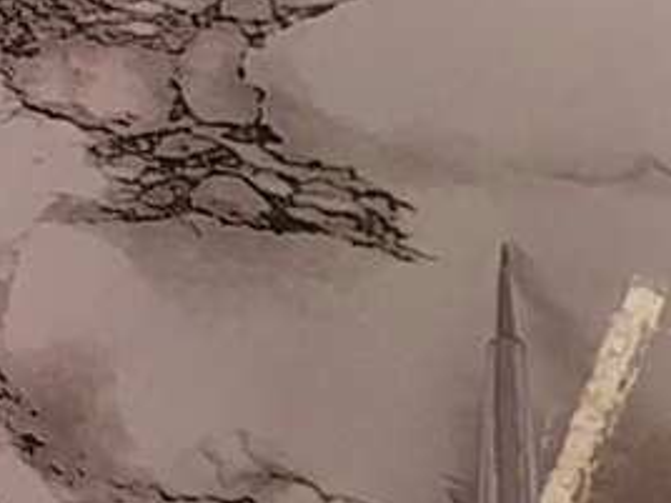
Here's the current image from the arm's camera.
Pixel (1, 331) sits 15.9 cm from the camera.
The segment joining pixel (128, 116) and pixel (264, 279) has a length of 4.7 cm.
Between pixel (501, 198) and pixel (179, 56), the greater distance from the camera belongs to pixel (179, 56).
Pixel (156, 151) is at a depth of 16.6 cm.
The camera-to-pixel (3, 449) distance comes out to 15.0 cm.
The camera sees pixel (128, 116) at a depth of 17.1 cm.
